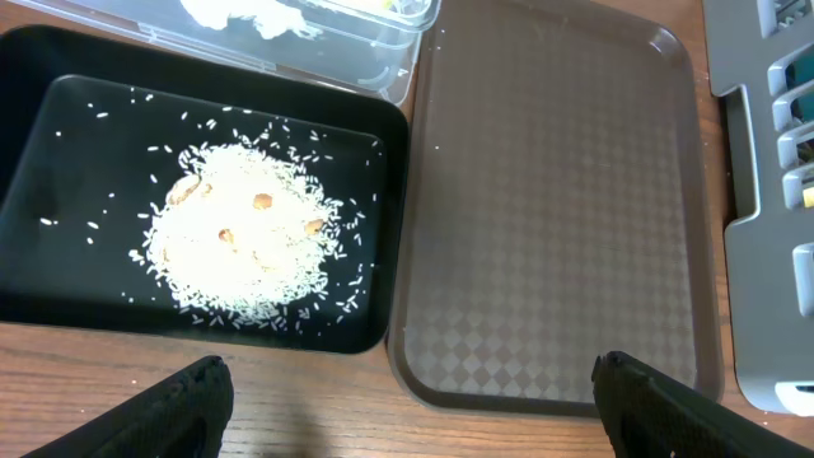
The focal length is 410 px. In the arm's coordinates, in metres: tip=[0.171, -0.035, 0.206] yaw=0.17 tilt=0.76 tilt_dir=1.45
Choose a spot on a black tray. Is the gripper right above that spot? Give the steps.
Black tray: at (69, 71)
Where the gripper would land: (335, 354)
Error right in the image ≈ -0.198 m
Error up in the image ≈ 0.194 m
Image right, in the arm's axes = (cos(yaw), sin(yaw)) = (cos(0.17), sin(0.17)) = (0.986, 0.169)
Image up, in the arm's axes = (-sin(yaw), cos(yaw)) = (-0.169, 0.986)
Move = error right × image right + error up × image up = -0.198 × (0.986, 0.169) + 0.194 × (-0.169, 0.986) = (-0.228, 0.158) m
New position = tip + move = (0.171, -0.035) + (-0.228, 0.158) = (-0.057, 0.123) m
Distance to move = √((-0.228)² + 0.158²) = 0.277 m
Lined up (within 0.02 m)? 0.277 ≥ 0.02, so no
